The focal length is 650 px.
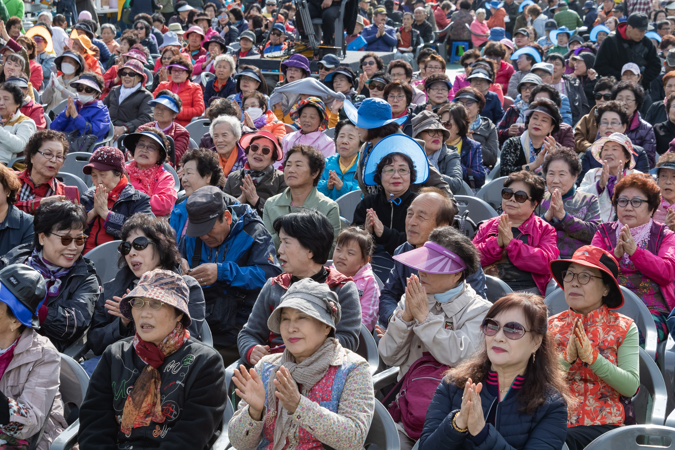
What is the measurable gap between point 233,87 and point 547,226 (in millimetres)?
5731

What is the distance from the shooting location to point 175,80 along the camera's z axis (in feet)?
25.9

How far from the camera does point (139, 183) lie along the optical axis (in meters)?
5.00

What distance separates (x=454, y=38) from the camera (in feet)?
50.8

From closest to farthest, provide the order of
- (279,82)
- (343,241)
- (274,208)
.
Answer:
(343,241) < (274,208) < (279,82)

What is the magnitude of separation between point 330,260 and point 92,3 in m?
13.5

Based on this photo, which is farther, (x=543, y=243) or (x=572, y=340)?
(x=543, y=243)

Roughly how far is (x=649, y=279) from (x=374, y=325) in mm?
1546

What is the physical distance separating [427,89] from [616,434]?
5.12 meters

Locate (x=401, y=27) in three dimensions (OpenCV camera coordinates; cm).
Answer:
(148, -452, 1487)

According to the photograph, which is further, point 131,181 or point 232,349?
point 131,181

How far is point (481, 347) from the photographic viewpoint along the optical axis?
95.9 inches

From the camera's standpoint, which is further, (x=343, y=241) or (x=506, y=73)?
(x=506, y=73)

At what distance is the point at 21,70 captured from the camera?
7.67 metres

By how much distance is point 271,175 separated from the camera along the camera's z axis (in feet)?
16.6

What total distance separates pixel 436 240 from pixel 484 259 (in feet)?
3.25

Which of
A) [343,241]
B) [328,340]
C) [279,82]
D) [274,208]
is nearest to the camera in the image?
[328,340]

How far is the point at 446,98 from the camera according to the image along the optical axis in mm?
6902

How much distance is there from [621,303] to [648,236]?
102 centimetres

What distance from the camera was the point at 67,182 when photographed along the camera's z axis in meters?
5.10

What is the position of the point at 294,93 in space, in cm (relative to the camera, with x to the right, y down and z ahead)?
(-49, -148, 732)

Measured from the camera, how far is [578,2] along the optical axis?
18672 mm

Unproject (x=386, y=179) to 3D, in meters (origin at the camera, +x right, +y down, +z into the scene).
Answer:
(0.31, -0.29, 4.15)
